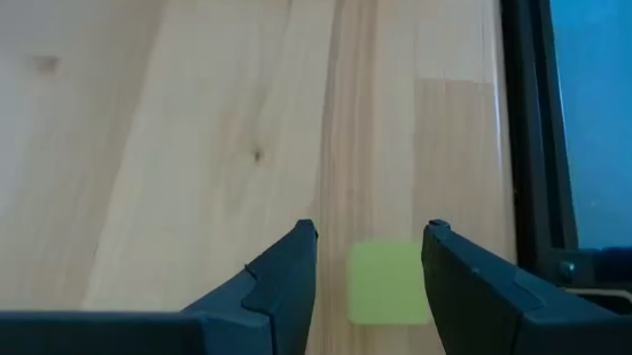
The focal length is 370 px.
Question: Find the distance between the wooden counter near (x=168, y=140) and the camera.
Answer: 189 mm

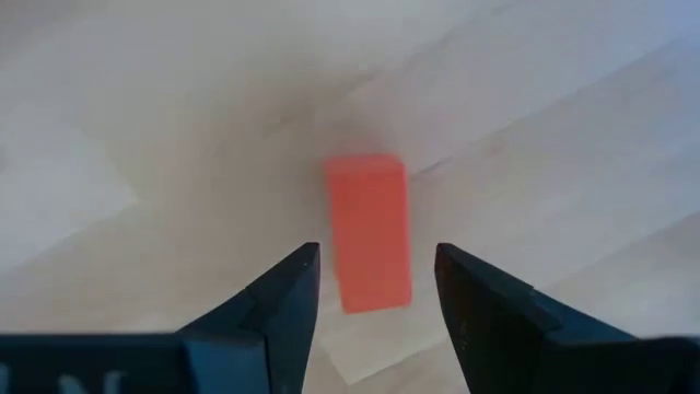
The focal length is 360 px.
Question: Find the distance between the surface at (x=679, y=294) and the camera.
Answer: 204 mm

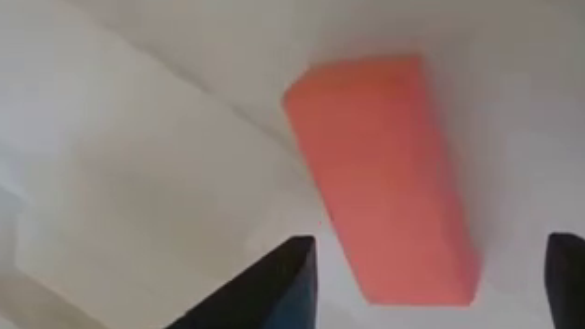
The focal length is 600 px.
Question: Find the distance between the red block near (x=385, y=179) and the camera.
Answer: 132 mm

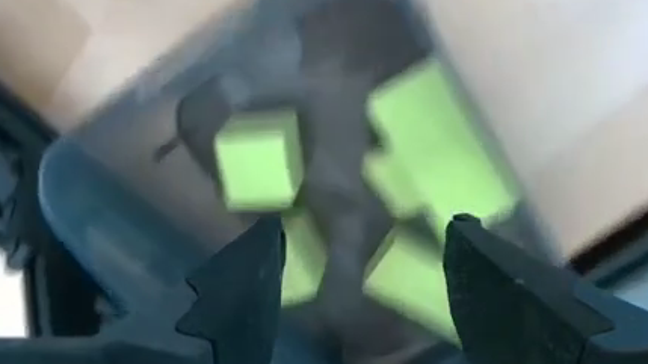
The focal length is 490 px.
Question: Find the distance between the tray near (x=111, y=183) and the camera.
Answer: 237 mm

